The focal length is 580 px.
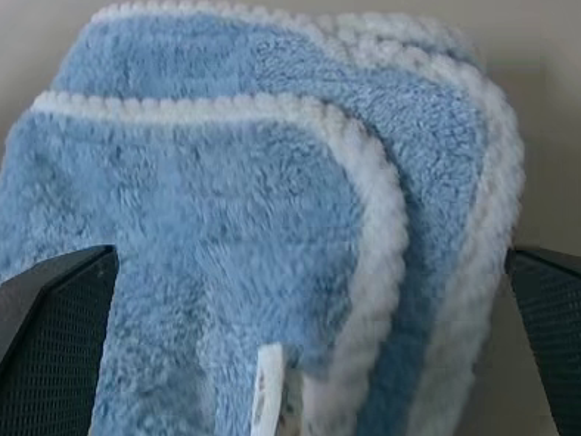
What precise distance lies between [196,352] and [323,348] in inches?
1.49

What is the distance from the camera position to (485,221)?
11.6 centimetres

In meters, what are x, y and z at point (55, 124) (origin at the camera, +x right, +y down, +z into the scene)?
(-0.074, -0.029, 0.178)

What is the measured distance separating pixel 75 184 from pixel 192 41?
0.184 feet

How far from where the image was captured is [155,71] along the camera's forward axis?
0.566 feet

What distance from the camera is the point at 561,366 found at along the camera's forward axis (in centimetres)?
8.9

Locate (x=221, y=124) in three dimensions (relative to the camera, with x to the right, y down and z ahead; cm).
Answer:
(-1.8, -2.5, 15.3)

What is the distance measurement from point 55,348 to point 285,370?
0.188 ft

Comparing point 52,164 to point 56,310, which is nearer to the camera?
point 56,310

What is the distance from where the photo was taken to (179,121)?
161 millimetres

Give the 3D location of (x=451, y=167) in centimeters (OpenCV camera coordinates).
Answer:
(3.3, -1.0, 12.2)

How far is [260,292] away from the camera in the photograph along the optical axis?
0.444 feet

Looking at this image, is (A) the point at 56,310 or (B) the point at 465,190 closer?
(A) the point at 56,310

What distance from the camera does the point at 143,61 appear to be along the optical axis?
175mm

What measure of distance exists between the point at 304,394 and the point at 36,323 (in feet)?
0.207

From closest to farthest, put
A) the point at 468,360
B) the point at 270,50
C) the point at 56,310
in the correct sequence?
the point at 56,310 < the point at 468,360 < the point at 270,50

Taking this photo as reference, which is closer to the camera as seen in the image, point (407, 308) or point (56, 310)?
point (56, 310)

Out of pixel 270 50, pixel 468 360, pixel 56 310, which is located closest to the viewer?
pixel 56 310

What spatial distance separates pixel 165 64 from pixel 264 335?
89 mm

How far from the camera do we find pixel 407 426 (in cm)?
11.2

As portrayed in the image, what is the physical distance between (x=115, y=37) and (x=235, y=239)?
0.084 metres

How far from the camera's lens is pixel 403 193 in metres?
0.123

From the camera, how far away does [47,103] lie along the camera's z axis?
18.2 centimetres
